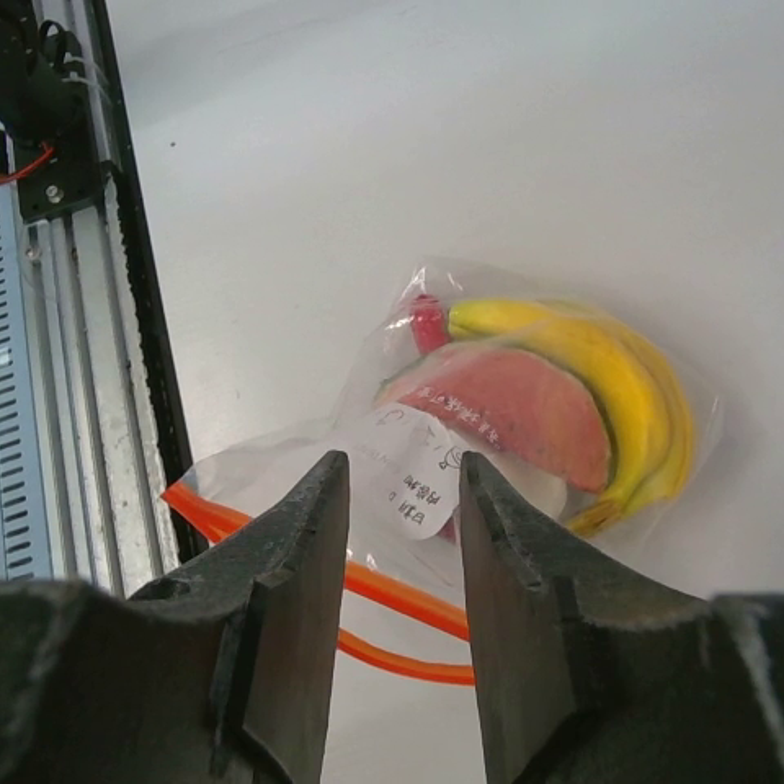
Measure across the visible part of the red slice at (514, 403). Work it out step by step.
Real size ~ 12.2 cm
Edge pixels: (420, 362), (609, 444)
Apparent size = sqrt((609 - 420)**2 + (444 - 362)**2) = 206 px
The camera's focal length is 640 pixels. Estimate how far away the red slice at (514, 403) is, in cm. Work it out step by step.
Depth = focal length * real size / apparent size = 640 * 12.2 / 206 = 37.9 cm
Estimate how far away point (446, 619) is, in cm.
25.5
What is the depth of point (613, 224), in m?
0.473
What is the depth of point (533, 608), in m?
0.065
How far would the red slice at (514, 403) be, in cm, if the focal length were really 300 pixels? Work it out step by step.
Depth = focal length * real size / apparent size = 300 * 12.2 / 206 = 17.8 cm
